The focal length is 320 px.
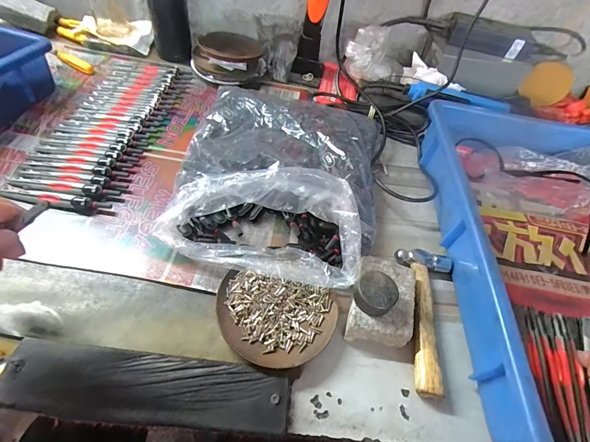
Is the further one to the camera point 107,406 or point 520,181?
point 520,181

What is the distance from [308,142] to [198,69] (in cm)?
27.5

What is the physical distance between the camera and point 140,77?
0.529 metres

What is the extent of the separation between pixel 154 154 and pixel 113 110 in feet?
0.366

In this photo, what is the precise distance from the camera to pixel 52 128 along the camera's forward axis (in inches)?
17.17

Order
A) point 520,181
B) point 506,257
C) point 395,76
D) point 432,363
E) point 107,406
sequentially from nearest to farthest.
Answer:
point 107,406 < point 432,363 < point 506,257 < point 520,181 < point 395,76

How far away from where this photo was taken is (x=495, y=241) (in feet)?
1.371

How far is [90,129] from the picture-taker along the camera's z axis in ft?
1.424

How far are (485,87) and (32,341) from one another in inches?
28.78

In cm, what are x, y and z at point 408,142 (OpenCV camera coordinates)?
(18.7, -12.9, 52.9)

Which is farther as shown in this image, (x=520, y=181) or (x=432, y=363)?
(x=520, y=181)

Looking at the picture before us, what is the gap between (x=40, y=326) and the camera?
0.920 ft

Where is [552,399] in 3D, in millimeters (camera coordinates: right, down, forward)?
(217, 150, 281)

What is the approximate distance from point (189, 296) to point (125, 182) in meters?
0.176

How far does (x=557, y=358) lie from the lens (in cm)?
29.4

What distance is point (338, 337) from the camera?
1.066 feet

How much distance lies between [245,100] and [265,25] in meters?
0.206

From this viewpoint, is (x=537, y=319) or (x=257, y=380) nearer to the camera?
(x=257, y=380)

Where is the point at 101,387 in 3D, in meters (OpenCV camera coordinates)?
(-0.154, 0.132, 0.259)

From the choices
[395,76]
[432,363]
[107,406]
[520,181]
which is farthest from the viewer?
[395,76]

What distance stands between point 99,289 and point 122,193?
0.404 ft

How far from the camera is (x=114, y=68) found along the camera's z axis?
0.532 m

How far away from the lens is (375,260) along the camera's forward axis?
13.82 inches
